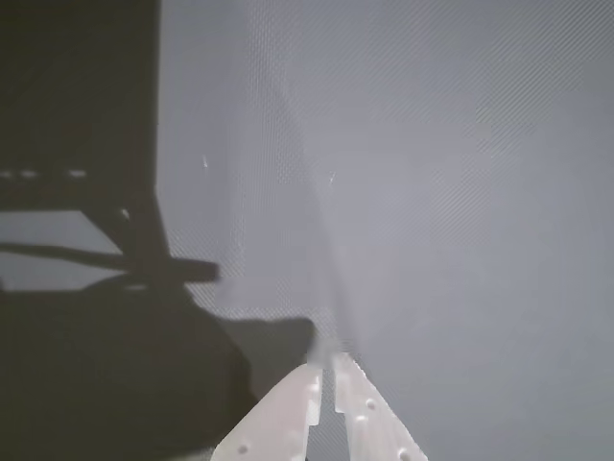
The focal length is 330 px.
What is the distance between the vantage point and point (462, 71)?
0.100m

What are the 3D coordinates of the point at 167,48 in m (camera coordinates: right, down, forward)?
(-0.031, -0.056, 0.093)

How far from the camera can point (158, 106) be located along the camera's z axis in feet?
0.314

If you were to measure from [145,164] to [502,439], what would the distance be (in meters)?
0.161

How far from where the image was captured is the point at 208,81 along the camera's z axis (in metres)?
0.095

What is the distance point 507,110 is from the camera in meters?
0.103

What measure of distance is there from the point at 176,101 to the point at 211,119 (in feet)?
0.036

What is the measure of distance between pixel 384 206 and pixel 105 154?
86 mm

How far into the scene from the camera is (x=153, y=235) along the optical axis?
0.103m

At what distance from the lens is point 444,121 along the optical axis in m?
0.103

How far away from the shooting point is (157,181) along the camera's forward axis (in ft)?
0.328

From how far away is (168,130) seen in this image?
3.82 inches

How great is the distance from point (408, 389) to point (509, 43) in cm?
11.6

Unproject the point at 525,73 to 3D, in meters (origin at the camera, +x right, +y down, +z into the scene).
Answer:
(0.075, -0.055, 0.101)

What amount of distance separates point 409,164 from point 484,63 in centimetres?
3.6

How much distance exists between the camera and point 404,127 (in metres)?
0.102

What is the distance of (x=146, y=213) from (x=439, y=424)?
0.127m

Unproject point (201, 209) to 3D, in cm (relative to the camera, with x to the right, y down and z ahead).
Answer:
(-2.4, -1.3, 10.3)
